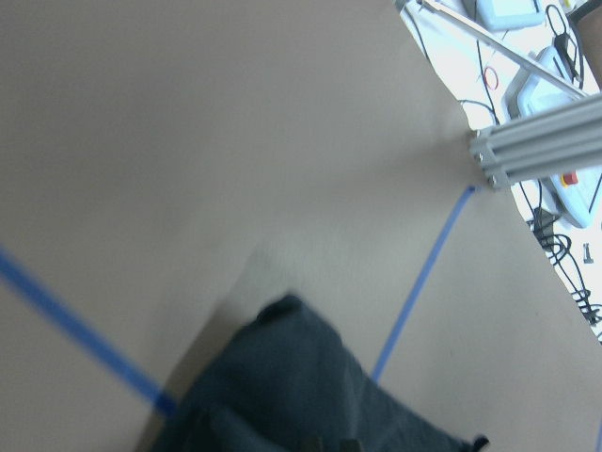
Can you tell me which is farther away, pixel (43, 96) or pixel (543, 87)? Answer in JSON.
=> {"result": "pixel (543, 87)"}
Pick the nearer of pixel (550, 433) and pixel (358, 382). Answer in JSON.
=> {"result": "pixel (358, 382)"}
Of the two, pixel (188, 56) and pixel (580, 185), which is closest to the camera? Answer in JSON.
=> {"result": "pixel (188, 56)"}
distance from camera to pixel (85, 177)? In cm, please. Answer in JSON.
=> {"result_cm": 25.4}
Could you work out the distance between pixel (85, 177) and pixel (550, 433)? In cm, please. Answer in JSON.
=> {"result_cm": 56.3}
